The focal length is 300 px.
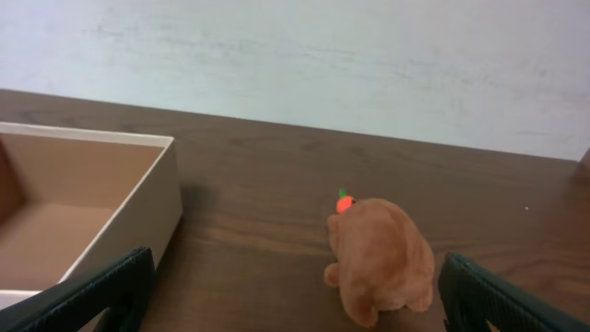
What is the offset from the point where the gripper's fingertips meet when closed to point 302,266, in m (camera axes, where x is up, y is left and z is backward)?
(-0.070, -0.011, -0.215)

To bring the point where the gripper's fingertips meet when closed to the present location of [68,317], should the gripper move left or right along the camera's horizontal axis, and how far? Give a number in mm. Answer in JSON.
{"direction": "left", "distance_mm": 47}

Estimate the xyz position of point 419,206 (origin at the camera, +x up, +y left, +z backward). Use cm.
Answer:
(-5.8, -17.9, -41.8)

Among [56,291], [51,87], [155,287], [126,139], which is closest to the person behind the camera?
[56,291]

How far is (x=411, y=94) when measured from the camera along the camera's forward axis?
0.557 m

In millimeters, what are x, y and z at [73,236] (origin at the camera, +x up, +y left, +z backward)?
(-76, 231, -312)

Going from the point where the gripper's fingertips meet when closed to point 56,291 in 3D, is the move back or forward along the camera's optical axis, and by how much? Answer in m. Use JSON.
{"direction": "back", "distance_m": 0.031}

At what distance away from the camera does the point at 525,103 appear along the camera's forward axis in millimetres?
549

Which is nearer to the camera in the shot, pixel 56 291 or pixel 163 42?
pixel 56 291

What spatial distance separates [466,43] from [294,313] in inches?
20.06

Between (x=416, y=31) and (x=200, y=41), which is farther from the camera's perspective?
(x=200, y=41)

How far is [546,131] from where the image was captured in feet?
1.875

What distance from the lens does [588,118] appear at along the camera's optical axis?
1.818 ft

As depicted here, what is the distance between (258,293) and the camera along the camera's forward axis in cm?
27.7

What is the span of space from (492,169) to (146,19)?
67.7 centimetres

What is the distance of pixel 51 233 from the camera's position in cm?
31.1

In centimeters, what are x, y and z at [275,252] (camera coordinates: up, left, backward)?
(-9.4, 1.8, -32.2)

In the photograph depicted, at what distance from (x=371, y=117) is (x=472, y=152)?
8.25 inches

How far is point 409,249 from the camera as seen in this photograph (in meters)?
0.236

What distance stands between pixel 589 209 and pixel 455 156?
199 mm

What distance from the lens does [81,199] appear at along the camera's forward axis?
0.346 meters

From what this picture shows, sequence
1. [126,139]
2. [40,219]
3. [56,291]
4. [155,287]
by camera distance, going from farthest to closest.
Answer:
[40,219] > [126,139] > [155,287] > [56,291]

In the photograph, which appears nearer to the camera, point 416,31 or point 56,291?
point 56,291

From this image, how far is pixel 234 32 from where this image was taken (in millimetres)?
528

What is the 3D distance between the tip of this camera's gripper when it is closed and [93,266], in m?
0.148

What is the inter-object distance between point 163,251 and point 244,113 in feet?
1.189

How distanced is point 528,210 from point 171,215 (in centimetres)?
48.7
